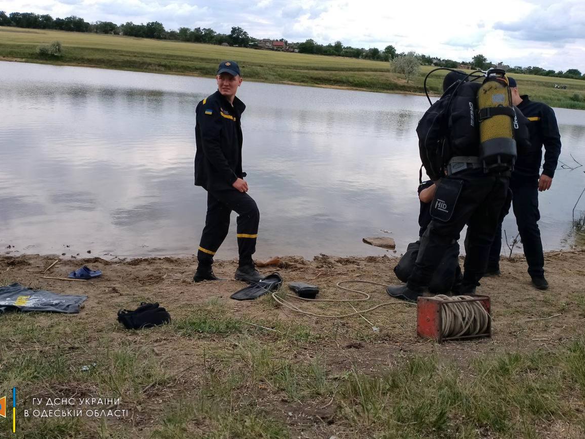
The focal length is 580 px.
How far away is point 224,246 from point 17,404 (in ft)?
18.1

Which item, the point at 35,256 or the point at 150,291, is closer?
the point at 150,291

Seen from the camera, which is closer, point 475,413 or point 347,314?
point 475,413

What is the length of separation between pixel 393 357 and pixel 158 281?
318 cm

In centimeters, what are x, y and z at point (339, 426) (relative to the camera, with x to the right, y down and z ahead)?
(25, 107, 303)

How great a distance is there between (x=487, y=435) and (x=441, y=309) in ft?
5.10

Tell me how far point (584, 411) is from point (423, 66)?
260 ft

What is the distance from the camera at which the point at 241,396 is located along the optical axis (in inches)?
128

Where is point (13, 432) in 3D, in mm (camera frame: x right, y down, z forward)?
(-1302, 993, 2691)

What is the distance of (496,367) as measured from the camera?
12.1ft

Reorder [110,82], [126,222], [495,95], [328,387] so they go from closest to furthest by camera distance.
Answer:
[328,387], [495,95], [126,222], [110,82]

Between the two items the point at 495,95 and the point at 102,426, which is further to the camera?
the point at 495,95

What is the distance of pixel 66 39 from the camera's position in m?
68.3

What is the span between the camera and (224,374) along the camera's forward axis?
3574 millimetres

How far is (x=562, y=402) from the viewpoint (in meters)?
3.32

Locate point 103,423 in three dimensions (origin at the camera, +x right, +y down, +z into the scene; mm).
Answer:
(-922, 997, 2828)

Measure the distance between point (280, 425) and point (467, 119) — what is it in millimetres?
3278

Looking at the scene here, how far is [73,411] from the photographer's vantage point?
296 cm

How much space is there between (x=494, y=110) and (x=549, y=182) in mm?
2030

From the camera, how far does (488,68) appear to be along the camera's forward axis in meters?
5.48

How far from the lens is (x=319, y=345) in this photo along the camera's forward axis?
4.25 m

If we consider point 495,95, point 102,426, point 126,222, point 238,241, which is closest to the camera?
point 102,426

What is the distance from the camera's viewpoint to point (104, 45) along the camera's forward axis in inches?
2586
